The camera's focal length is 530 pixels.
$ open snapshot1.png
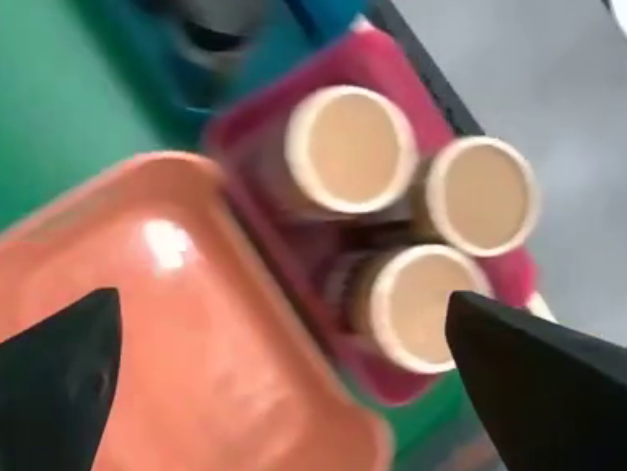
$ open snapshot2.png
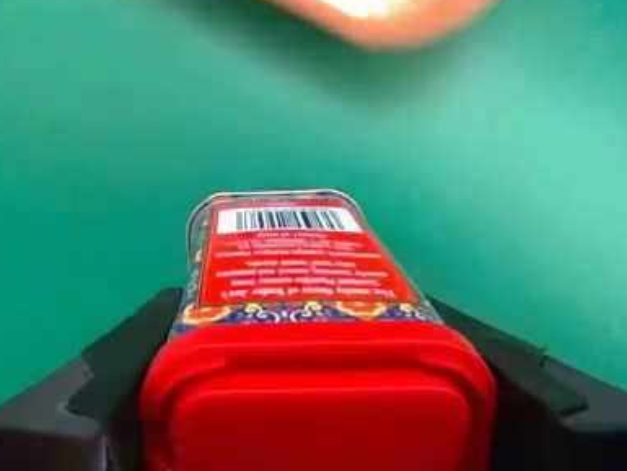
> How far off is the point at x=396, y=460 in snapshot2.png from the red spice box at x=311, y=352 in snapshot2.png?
1.8 centimeters
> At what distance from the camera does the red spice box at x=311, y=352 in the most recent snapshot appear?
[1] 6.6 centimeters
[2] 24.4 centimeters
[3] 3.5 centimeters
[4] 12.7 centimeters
[1] 6.6 centimeters
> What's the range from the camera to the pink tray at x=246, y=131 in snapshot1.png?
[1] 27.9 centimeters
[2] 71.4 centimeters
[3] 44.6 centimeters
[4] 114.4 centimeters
[1] 27.9 centimeters
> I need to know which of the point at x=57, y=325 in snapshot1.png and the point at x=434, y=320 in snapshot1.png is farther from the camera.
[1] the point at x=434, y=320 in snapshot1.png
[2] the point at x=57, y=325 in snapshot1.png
[1] the point at x=434, y=320 in snapshot1.png
